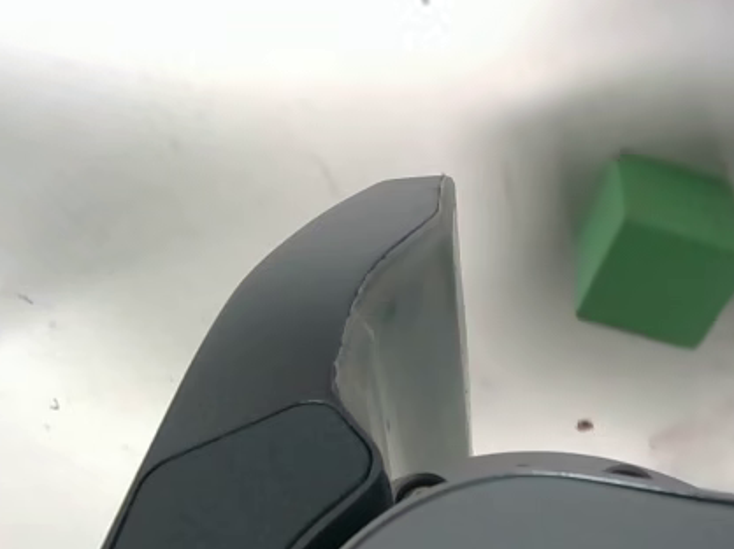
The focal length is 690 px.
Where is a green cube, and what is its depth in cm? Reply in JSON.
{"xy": [664, 246], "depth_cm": 19.0}
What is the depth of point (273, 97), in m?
0.224
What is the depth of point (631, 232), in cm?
18.9
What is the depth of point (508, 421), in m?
0.306
